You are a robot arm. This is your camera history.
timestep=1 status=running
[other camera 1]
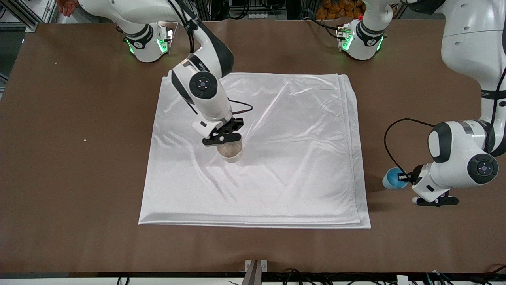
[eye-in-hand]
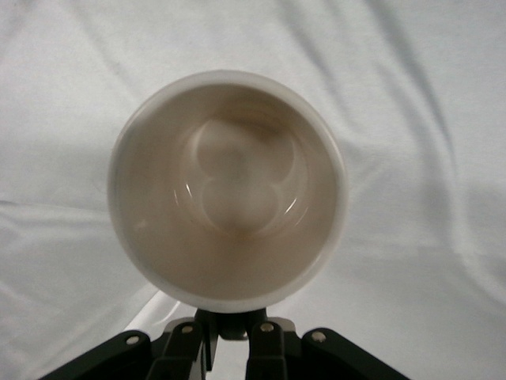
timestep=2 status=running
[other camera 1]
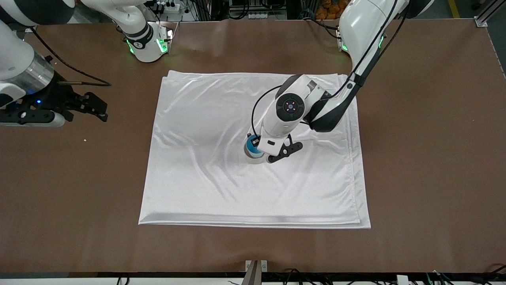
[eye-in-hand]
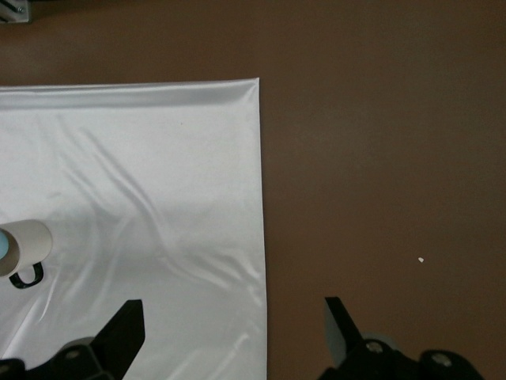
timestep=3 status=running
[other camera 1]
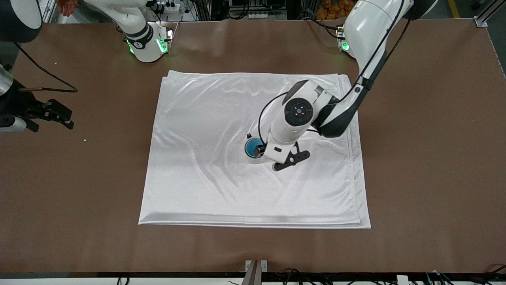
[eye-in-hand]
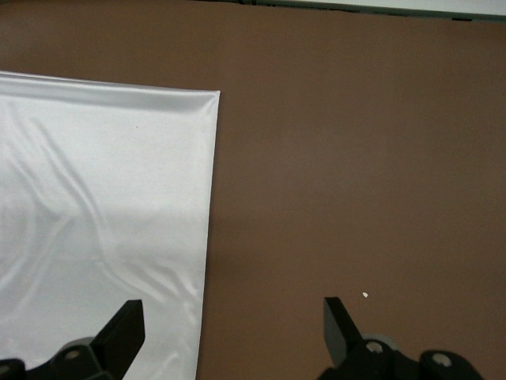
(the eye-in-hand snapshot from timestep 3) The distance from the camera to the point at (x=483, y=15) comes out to 0.56 m.
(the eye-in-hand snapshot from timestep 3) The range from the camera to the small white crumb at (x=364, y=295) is 0.57 m.
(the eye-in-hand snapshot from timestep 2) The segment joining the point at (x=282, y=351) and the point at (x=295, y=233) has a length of 0.24 m.
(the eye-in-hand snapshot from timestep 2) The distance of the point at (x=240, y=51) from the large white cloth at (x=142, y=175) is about 0.30 m.
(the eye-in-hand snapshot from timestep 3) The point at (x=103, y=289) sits 0.57 m from the camera.
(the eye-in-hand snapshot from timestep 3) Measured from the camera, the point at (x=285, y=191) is 0.57 m away.
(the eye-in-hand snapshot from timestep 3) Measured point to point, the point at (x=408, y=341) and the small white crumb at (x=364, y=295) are 0.12 m apart.
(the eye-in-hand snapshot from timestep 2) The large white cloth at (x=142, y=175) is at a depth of 0.59 m.
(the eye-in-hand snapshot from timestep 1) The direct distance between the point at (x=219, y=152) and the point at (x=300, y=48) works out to 0.15 m.
